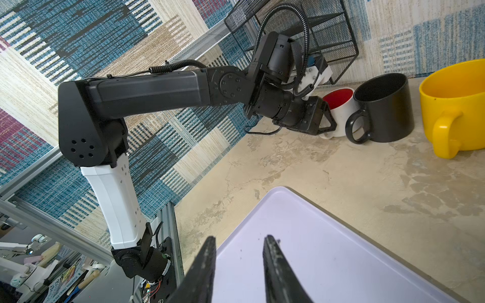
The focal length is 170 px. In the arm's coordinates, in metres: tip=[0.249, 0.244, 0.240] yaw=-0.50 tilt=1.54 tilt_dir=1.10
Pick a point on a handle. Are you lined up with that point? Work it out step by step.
Handle: pixel (361, 112)
Going straight down, the gripper lands: below the picture
Error right in the picture ≈ 0.190 m
Error up in the picture ≈ 0.255 m
Picture right, in the arm's axes = (cos(yaw), sin(yaw)) = (cos(-0.50), sin(-0.50)) = (0.878, -0.479)
Picture up, in the arm's axes = (-sin(yaw), cos(yaw)) = (0.479, 0.878)
Move = error right · picture right + error up · picture up = 0.190 · (0.878, -0.479) + 0.255 · (0.479, 0.878) = (0.289, 0.133) m
Target = tip + move = (0.249, 0.244) + (0.289, 0.133) = (0.538, 0.377) m
Distance to move = √(0.289² + 0.133²) = 0.318 m
Lined up (within 0.02 m)? 0.318 ≥ 0.02, so no
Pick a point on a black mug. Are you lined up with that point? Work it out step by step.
Black mug: pixel (391, 103)
Going straight down, the gripper lands: below the picture
Error right in the picture ≈ 0.227 m
Error up in the picture ≈ 0.232 m
Picture right, in the arm's axes = (cos(yaw), sin(yaw)) = (cos(-0.50), sin(-0.50)) = (0.878, -0.479)
Picture up, in the arm's axes = (-sin(yaw), cos(yaw)) = (0.479, 0.878)
Move = error right · picture right + error up · picture up = 0.227 · (0.878, -0.479) + 0.232 · (0.479, 0.878) = (0.310, 0.095) m
Target = tip + move = (0.249, 0.244) + (0.310, 0.095) = (0.559, 0.339) m
Distance to move = √(0.310² + 0.095²) = 0.324 m
Lined up (within 0.02 m)? 0.324 ≥ 0.02, so no
